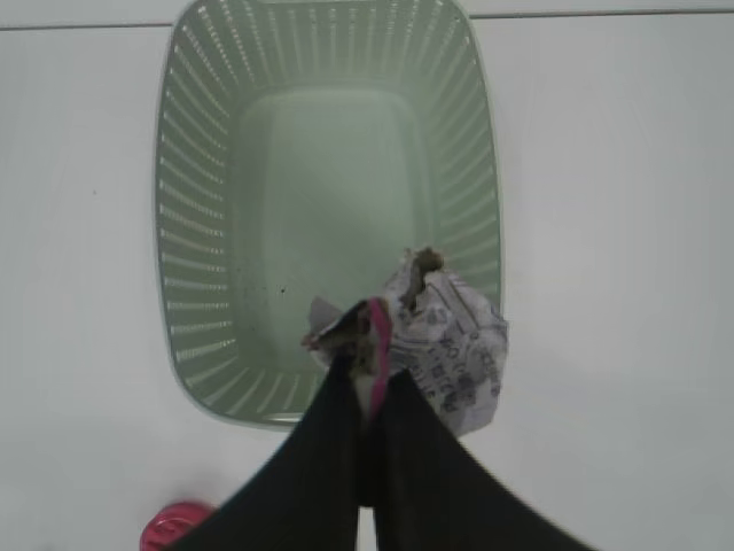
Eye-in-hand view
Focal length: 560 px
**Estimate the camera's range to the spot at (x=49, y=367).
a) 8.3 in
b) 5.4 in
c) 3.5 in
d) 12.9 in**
d)

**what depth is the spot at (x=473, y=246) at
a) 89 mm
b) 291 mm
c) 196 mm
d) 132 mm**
b)

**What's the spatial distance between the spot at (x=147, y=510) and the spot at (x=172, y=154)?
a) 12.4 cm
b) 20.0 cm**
b)

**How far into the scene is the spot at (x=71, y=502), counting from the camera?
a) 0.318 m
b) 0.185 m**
a)

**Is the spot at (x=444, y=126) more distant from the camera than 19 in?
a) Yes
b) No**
b)

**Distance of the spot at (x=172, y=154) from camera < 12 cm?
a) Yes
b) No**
b)

